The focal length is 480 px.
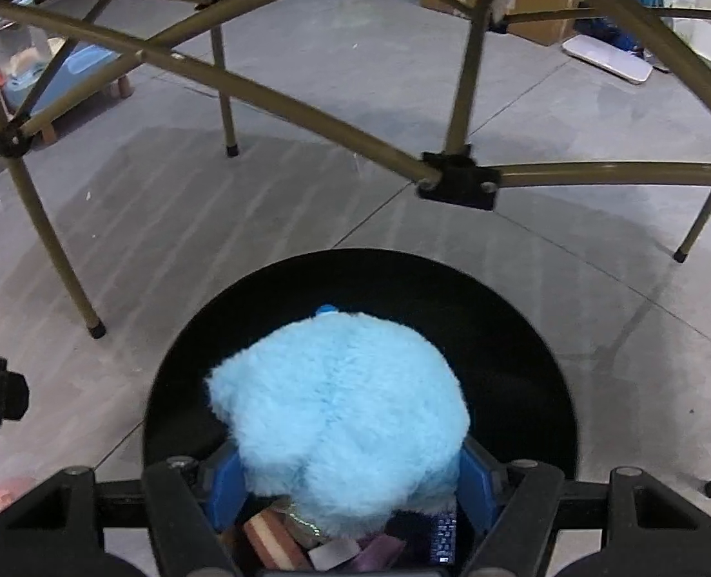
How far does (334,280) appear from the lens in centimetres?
30.4

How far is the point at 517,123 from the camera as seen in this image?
98.2 centimetres

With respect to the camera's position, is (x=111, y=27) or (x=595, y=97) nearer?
(x=595, y=97)

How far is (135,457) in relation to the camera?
47.4cm

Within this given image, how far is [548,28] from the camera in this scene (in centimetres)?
134.5

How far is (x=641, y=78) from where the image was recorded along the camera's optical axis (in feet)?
4.164

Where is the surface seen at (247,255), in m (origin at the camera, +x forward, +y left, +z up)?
(0.680, 0.155, 0.048)

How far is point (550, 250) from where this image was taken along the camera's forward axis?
70.6 centimetres

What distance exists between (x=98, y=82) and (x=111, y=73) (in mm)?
18

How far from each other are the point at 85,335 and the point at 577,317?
0.681 metres

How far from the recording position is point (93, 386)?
53.2 centimetres

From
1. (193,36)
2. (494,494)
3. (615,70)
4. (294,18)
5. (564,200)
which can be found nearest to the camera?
(494,494)

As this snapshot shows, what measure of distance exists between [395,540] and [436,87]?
1.010 metres

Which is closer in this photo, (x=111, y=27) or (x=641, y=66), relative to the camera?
(x=641, y=66)

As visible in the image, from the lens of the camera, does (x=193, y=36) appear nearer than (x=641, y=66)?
Yes

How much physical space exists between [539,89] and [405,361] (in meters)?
1.218

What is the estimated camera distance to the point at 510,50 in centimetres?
131.0

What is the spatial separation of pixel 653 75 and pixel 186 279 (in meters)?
1.685

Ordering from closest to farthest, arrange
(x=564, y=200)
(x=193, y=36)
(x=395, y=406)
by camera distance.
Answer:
1. (x=395, y=406)
2. (x=193, y=36)
3. (x=564, y=200)

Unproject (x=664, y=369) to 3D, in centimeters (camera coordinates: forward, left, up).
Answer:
(56.4, -43.3, -10.5)

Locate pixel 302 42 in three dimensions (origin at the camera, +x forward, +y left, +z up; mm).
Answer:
(1270, 152, 724)

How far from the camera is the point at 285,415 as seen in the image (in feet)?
0.407

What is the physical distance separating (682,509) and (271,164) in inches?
32.93
